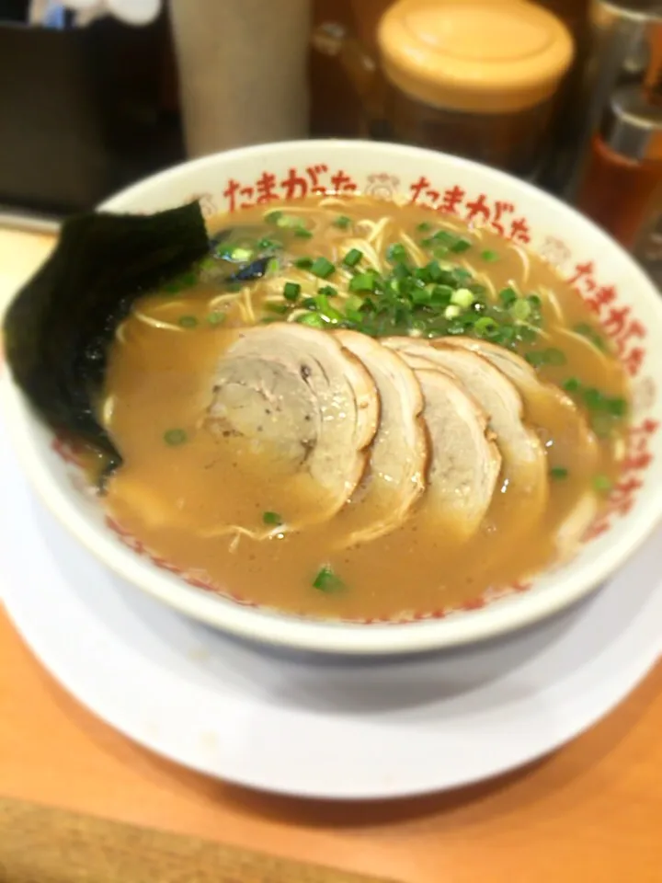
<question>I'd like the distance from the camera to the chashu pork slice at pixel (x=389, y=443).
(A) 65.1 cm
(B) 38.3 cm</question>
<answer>(B)</answer>
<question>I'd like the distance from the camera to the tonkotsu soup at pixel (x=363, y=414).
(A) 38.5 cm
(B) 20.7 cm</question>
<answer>(A)</answer>
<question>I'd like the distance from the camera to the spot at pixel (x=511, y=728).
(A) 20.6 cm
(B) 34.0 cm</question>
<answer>(B)</answer>
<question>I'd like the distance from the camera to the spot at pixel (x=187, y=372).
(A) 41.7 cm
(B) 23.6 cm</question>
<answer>(A)</answer>
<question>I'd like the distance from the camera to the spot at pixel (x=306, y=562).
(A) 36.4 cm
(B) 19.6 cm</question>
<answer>(A)</answer>
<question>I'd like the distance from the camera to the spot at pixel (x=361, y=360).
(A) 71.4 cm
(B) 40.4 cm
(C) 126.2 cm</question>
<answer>(B)</answer>
